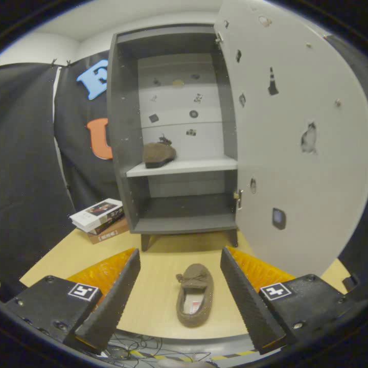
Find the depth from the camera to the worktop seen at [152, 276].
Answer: 42.8 centimeters
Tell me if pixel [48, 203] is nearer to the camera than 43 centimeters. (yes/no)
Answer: no
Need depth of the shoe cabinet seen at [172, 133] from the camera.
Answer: 67.2 centimeters
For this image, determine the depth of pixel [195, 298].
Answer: 30.9 centimeters
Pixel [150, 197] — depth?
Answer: 74.7 centimeters
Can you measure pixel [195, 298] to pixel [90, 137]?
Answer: 106.9 centimeters
